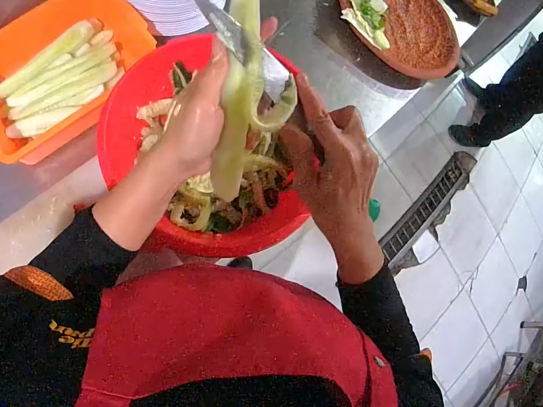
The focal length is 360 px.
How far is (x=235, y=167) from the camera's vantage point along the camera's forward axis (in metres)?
0.313

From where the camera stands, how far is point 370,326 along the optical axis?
1.223ft

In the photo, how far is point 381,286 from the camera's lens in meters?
0.382

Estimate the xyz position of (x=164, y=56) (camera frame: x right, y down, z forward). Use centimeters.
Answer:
(-14.3, -20.3, 45.0)

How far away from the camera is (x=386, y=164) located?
1.683m

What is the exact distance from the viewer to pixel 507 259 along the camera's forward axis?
1.805 metres

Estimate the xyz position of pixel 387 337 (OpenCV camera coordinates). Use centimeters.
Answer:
(13.7, 15.3, 37.4)

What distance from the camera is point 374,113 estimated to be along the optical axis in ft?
2.249

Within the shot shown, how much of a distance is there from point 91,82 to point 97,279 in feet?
1.121

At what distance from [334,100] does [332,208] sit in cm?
40.6

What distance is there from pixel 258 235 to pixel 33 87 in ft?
1.399

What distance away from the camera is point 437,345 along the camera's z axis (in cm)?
153.9

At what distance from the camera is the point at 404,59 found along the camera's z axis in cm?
69.1

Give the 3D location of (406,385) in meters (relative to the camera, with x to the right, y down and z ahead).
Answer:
(0.157, 0.200, 0.338)

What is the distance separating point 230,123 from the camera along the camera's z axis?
28.7 cm
